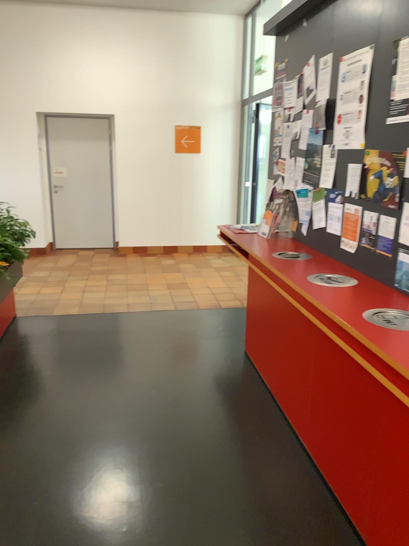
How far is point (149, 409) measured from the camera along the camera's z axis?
290cm

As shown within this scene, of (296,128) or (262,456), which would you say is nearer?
(262,456)

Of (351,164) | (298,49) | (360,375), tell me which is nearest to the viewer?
(360,375)

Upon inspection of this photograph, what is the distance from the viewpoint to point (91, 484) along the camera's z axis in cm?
224

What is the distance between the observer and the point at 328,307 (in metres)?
2.19

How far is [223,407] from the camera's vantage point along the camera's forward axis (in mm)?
2939

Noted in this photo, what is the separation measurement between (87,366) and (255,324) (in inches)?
51.6

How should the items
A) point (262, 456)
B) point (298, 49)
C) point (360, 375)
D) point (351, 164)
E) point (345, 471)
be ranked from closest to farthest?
1. point (360, 375)
2. point (345, 471)
3. point (262, 456)
4. point (351, 164)
5. point (298, 49)

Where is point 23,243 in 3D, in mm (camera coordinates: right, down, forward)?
(-1701, -225, 4297)

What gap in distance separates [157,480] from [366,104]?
2317 millimetres

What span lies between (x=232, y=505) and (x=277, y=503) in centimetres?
21

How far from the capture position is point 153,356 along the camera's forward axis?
3646 millimetres

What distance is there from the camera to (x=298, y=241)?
3.62 m

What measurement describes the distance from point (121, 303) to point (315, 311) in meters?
2.98

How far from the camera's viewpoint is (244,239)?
3834 millimetres

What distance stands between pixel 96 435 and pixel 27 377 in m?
0.94

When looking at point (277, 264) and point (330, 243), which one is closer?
point (277, 264)

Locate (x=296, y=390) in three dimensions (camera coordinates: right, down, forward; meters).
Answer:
(0.52, 0.70, 2.57)

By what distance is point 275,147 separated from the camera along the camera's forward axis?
414 centimetres

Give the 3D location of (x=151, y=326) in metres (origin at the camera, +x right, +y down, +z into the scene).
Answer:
(-0.49, 0.55, 4.26)

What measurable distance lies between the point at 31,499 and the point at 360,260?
219 centimetres

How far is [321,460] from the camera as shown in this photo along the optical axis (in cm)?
226

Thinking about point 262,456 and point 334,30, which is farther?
point 334,30
